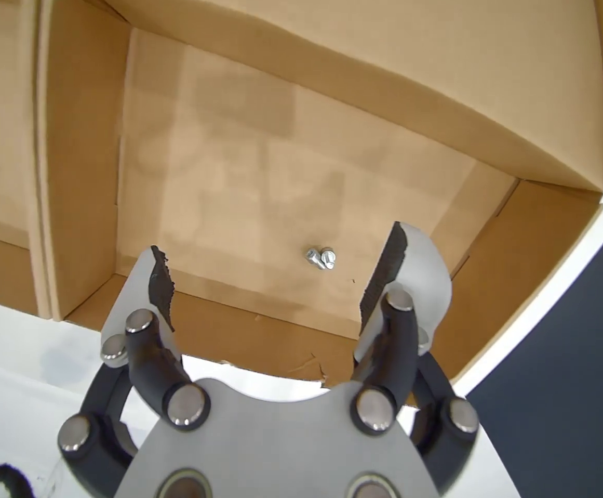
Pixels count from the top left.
How much more distant than the spot at (25, 170) is the spot at (352, 349) (m)? Format: JSON
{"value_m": 0.142}
Tell me whether the spot at (43, 388) is closer to the camera than the spot at (177, 123). Format: JSON
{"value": false}
What is the depth value of the spot at (461, 346) (m)? Format: JSON
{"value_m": 0.211}
Is the spot at (178, 275) or the spot at (538, 387) the nearer one? Format: JSON
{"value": "spot at (178, 275)"}
What's the spatial distance between the spot at (352, 349) and the spot at (178, 275) (m)? Format: JSON
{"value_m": 0.187}
